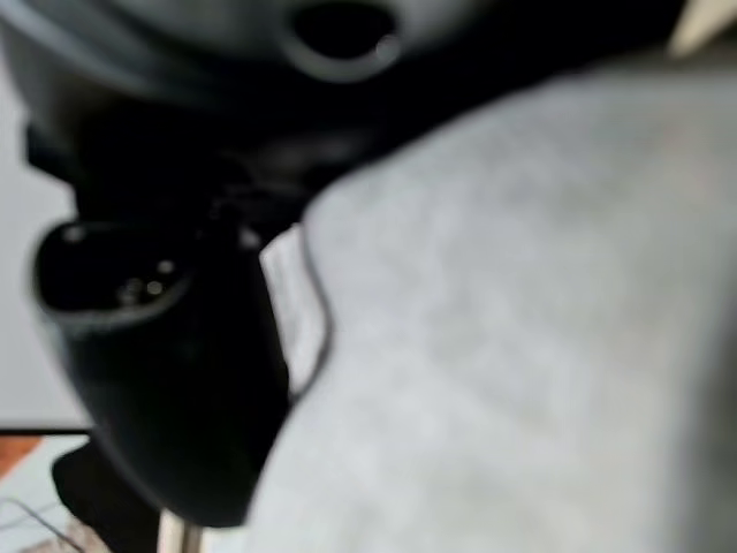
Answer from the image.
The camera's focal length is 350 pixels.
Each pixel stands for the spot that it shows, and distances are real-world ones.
range the point at [495, 297] to the point at [279, 469]:
0.050 metres
camera-to-point at [335, 323] distance:
0.063 metres
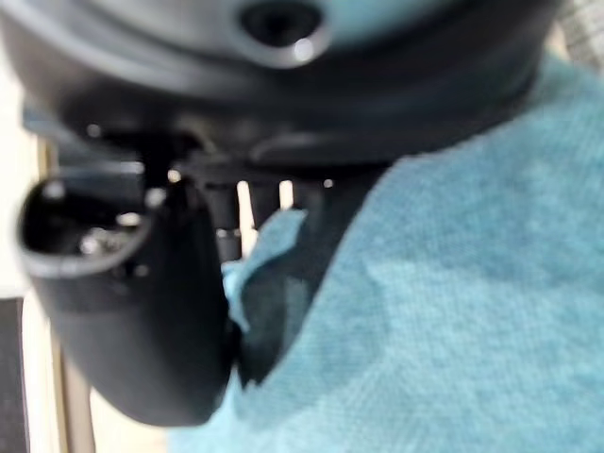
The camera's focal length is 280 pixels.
range the point at [532, 167] to the point at [401, 304]:
0.040 metres
camera-to-point at [298, 437] distance:
0.077 metres
